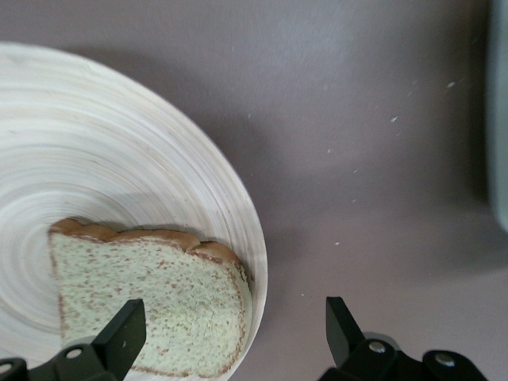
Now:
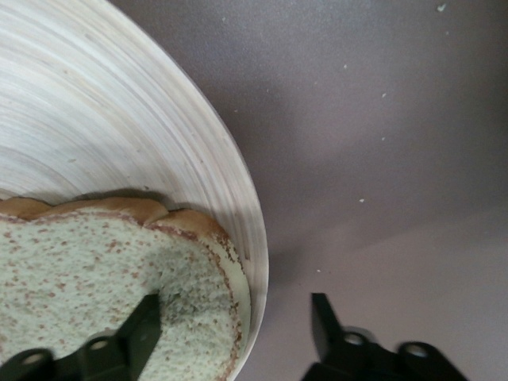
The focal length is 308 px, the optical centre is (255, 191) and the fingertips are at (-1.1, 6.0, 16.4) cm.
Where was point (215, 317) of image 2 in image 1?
[227, 320]
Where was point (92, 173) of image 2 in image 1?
[149, 211]
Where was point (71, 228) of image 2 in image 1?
[134, 250]
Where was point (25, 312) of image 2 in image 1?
[88, 307]
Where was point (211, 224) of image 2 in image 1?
[230, 254]
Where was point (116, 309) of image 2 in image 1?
[156, 310]
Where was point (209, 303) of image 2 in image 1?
[224, 309]
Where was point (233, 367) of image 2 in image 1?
[237, 358]
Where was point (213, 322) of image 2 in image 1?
[226, 323]
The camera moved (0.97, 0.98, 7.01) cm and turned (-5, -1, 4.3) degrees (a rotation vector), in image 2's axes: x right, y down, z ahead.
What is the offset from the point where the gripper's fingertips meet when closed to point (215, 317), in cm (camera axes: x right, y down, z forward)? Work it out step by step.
Match in image 1: (227, 320)
Lens distortion: small
Corrected for the turn = (227, 320) rotated by (5, 1, -4.3) degrees = (242, 291)
Shift in x = 242 − 215 = 27 px
Pixels from centre = 242 − 255 = -13 px
Depth = (focal length × move right − pixels from centre × move ahead) ÷ shift = (308 × 0.97 − (-13) × 7.01) ÷ 27 = (298.76 − (-91.13)) ÷ 27 = 389.89 ÷ 27 = 14.4 cm
Right of the camera = (x − centre x) × depth ÷ focal length = (215 − 255) × 14.4 ÷ 308 = -1.9 cm
Down from the camera = (y − centre y) × depth ÷ focal length = (317 − 191) × 14.4 ÷ 308 = 5.9 cm
From the fingertips = (right, down, depth) − fingertips = (-1.9, 5.9, 14.4) − (-1.1, 6.0, 16.4) = (-0.8, -0.1, -2.0) cm
Would the fingertips close on that exact spot? yes
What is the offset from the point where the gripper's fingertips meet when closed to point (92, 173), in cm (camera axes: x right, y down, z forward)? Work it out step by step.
Match in image 1: (149, 211)
Lens distortion: small
Corrected for the turn = (149, 211) rotated by (5, 1, -4.3) degrees = (156, 192)
Shift in x = 156 − 92 = 64 px
Pixels from centre = 156 − 255 = -99 px
Depth = (focal length × move right − pixels from centre × move ahead) ÷ shift = (308 × 0.97 − (-99) × 7.01) ÷ 64 = (298.76 − (-693.99)) ÷ 64 = 992.75 ÷ 64 = 15.5 cm
Right of the camera = (x − centre x) × depth ÷ focal length = (92 − 255) × 15.5 ÷ 308 = -8.2 cm
Down from the camera = (y − centre y) × depth ÷ focal length = (173 − 191) × 15.5 ÷ 308 = -0.9 cm
From the fingertips = (right, down, depth) − fingertips = (-8.2, -0.9, 15.5) − (-1.1, 6.0, 16.4) = (-7.1, -6.9, -0.9) cm
Would the fingertips close on that exact spot? no
